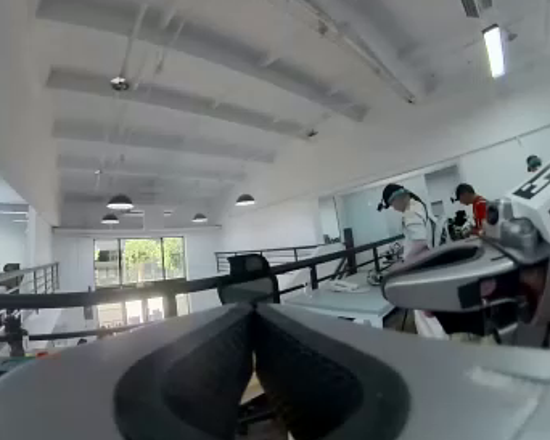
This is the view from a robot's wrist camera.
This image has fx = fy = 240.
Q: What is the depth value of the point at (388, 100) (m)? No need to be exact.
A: 4.5 m
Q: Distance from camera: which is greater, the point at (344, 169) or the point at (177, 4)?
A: The point at (344, 169)
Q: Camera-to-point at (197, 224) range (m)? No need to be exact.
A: 6.6 m
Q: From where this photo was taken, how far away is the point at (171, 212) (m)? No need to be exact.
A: 6.4 m
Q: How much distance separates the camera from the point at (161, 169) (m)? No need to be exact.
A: 5.7 m
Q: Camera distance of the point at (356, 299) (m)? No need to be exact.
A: 1.7 m
